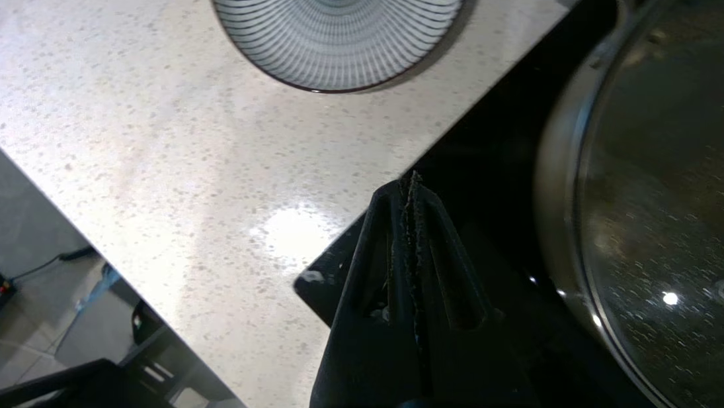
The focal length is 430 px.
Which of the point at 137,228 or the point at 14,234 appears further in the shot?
the point at 14,234

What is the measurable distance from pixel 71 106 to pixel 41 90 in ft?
0.09

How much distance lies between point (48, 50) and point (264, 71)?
0.624 ft

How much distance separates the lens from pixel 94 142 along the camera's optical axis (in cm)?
34.2

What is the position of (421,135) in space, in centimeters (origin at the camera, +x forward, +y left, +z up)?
(30.7, -4.3, 4.9)

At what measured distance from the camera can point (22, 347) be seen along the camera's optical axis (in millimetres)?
1313

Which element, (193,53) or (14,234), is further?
(14,234)

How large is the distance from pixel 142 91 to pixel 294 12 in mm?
135

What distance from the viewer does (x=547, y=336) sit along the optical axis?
0.30 meters

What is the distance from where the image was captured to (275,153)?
12.74 inches

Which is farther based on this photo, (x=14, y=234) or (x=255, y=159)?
(x=14, y=234)

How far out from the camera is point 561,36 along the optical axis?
286 mm

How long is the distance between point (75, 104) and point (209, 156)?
0.398 feet

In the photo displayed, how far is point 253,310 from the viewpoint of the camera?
336mm

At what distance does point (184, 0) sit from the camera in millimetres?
323

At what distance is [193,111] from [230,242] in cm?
10.4

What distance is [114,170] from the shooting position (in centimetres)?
34.2

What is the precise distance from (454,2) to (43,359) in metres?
1.60

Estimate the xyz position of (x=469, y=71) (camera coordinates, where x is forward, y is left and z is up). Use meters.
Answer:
(0.300, -0.075, 0.092)

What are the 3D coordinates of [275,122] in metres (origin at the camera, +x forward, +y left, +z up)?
(0.322, 0.065, 0.061)

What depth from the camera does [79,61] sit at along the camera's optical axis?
33.8cm
